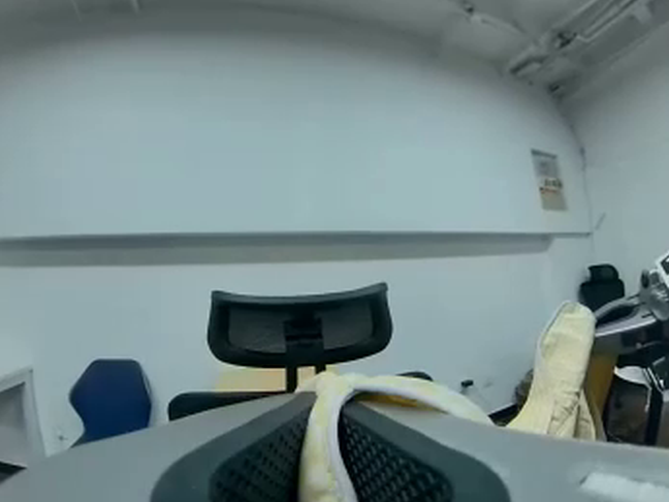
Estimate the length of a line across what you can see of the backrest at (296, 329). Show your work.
Physical span: about 34.0 cm
Endpoints: (207, 333), (390, 325)
Span in pixels = sqrt((390 - 207)^2 + (333 - 325)^2) = 183 px
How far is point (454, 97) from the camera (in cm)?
203.2
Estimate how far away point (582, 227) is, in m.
2.284
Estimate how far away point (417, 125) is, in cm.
189.8
